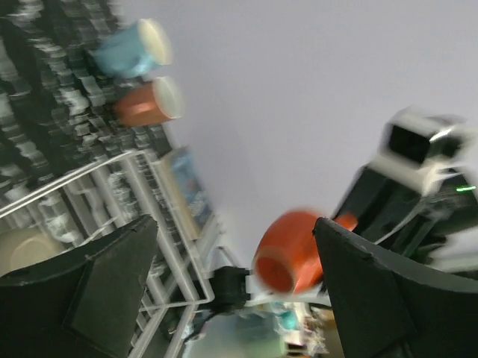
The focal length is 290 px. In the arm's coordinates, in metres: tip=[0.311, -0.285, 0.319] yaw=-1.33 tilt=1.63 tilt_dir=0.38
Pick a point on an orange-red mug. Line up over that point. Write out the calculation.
Orange-red mug: at (291, 250)
Spot straight below the gripper: left of the picture
Error right in the picture ≈ 0.069 m
Error up in the picture ≈ 0.024 m
Picture right, in the arm's axes = (cos(yaw), sin(yaw)) = (cos(-1.33), sin(-1.33)) = (0.238, -0.971)
Picture up, in the arm's axes = (-sin(yaw), cos(yaw)) = (0.971, 0.238)
Move = error right · picture right + error up · picture up = 0.069 · (0.238, -0.971) + 0.024 · (0.971, 0.238) = (0.040, -0.061) m
New position = tip + move = (0.311, -0.285) + (0.040, -0.061) = (0.351, -0.346) m
Length of the move = √(0.040² + (-0.061)²) = 0.073 m
Lined up before the move (within 0.02 m)? 0.073 ≥ 0.02, so no
